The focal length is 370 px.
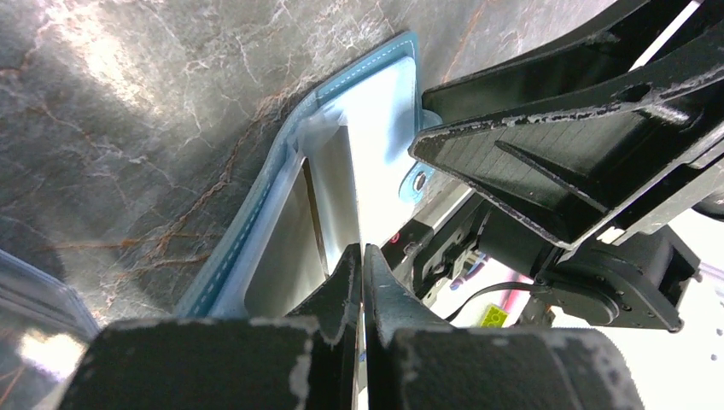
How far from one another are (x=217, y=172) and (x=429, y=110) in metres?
0.112

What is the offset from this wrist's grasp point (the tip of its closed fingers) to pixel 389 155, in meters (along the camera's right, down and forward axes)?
(0.012, -0.043, 0.029)

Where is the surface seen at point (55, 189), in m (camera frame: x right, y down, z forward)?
(-0.074, -0.004, 0.087)

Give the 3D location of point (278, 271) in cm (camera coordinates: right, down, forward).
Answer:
(-3.4, 2.4, 14.0)

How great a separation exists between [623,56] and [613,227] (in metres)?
0.073

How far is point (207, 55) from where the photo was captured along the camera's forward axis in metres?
0.100

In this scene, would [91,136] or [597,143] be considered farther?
[597,143]

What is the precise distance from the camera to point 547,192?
0.522 feet

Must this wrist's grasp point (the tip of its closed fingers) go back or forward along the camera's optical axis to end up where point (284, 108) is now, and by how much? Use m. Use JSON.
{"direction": "back", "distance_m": 0.022}

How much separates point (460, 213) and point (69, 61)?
0.265 meters

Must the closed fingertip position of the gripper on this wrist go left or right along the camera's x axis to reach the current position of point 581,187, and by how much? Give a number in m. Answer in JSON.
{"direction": "right", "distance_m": 0.088}

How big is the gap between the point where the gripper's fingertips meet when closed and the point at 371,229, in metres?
0.055

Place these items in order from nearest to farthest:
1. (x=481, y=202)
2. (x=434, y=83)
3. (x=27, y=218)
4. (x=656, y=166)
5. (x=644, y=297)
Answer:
(x=27, y=218) → (x=656, y=166) → (x=434, y=83) → (x=644, y=297) → (x=481, y=202)

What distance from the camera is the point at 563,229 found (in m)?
0.159

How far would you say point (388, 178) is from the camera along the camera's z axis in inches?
7.36

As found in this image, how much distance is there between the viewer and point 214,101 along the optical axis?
10.7cm

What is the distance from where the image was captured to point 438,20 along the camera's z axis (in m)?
0.172

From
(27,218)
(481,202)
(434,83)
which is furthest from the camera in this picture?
(481,202)

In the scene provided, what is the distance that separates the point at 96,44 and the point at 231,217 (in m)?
0.065

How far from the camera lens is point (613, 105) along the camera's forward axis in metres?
0.123

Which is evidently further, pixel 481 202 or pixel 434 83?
pixel 481 202

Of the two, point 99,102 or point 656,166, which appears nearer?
point 99,102

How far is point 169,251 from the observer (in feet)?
0.388

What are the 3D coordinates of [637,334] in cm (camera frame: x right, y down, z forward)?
(19.5, 9.3, 26.6)

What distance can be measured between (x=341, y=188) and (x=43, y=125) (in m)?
0.093

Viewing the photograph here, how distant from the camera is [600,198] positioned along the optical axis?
5.74 inches

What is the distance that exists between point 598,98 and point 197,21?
0.129 m
